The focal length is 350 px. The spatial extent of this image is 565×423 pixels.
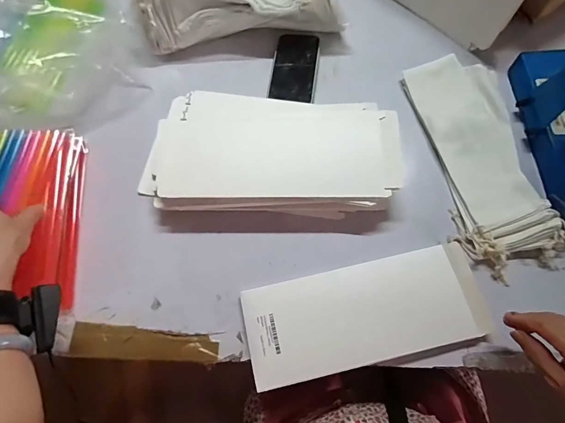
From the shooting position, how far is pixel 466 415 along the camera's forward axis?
20.44 inches

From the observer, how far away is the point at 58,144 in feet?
1.72

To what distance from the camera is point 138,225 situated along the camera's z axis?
52.0 centimetres

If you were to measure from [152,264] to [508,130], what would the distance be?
0.57m

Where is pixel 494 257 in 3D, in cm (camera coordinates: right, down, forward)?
(28.2, 6.1, 46.0)

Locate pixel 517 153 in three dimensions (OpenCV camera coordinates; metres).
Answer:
(0.357, -0.088, 0.527)

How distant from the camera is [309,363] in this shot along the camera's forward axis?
16.86 inches

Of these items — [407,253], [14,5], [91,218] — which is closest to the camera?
[407,253]

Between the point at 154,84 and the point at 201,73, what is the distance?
8.4 centimetres

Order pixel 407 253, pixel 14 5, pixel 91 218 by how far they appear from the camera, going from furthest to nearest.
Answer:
pixel 14 5
pixel 91 218
pixel 407 253

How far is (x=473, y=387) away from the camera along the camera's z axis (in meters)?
0.56

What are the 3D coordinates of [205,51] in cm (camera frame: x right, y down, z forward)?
(-14.0, -29.2, 64.1)

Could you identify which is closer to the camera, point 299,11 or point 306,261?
point 306,261

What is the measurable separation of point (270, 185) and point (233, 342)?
0.22 metres

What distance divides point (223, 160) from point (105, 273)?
0.23m

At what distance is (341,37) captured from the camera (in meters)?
0.63

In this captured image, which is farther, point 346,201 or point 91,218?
point 91,218

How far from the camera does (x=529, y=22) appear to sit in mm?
620

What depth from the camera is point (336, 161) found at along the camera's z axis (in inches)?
19.49

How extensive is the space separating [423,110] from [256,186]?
29.5 centimetres

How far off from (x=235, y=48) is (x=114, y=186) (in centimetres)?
32.6

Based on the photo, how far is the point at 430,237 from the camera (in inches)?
19.45

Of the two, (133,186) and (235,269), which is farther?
(133,186)
